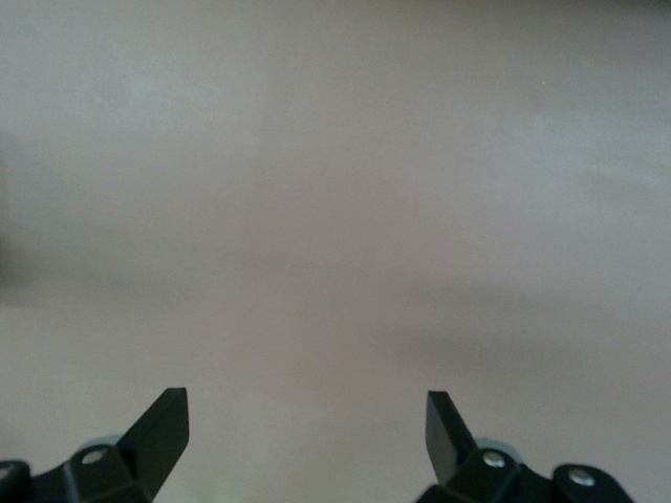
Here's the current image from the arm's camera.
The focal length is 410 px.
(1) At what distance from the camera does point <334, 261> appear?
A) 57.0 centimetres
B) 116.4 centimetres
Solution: A)
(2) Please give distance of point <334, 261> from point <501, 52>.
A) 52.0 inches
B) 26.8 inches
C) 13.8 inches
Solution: C)
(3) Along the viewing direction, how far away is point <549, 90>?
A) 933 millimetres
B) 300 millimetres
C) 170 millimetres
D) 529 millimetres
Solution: D)
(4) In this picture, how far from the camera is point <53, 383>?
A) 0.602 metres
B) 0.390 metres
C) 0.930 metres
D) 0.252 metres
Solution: A)
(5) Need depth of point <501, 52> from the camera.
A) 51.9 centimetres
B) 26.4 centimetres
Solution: A)
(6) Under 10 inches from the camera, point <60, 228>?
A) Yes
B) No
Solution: B)
